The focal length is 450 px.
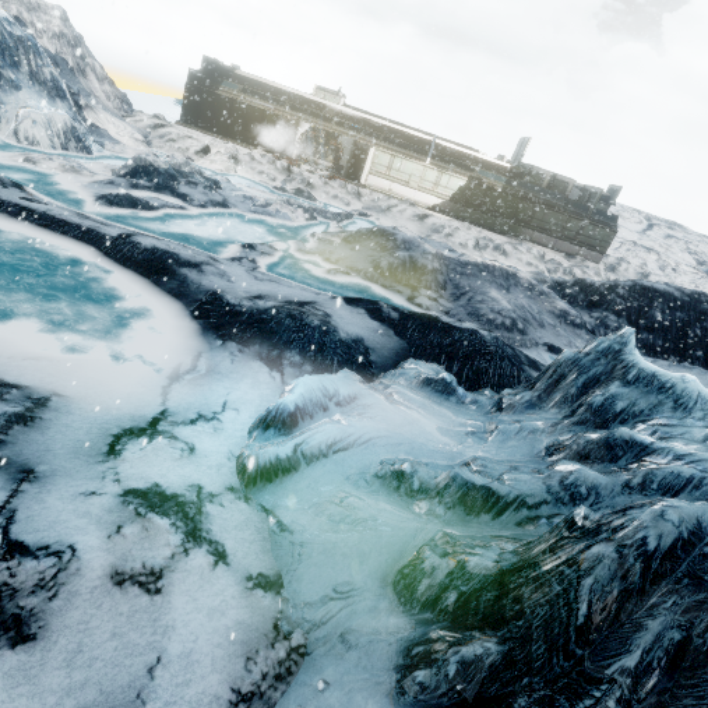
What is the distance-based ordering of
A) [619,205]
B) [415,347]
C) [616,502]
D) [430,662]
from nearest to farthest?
[430,662] → [616,502] → [415,347] → [619,205]

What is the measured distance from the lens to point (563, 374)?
741cm

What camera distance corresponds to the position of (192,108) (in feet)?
102

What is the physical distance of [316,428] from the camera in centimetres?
723

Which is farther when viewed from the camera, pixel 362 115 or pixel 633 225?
pixel 633 225

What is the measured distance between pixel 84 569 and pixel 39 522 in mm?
772

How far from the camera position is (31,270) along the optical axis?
33.9ft

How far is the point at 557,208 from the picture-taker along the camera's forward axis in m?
31.3

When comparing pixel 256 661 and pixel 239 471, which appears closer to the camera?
pixel 256 661

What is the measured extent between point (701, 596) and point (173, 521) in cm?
498

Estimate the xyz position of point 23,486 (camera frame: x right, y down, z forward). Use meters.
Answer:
(-3.80, 1.50, 5.21)

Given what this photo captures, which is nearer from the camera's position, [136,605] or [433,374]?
[136,605]

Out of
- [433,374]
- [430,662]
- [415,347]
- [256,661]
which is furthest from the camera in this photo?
[415,347]

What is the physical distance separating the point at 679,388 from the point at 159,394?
26.2ft

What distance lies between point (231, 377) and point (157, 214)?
1029 cm

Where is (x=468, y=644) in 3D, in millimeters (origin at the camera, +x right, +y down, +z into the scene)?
(963, 2429, 3968)

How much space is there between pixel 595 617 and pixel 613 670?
303 mm

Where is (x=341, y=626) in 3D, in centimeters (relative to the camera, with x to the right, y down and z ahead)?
(-13, 276, 479)

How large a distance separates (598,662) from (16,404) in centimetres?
738

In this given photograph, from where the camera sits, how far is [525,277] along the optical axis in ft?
65.2

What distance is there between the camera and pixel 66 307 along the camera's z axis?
31.0 ft

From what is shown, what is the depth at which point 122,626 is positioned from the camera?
4368mm

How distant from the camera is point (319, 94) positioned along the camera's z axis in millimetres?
34582
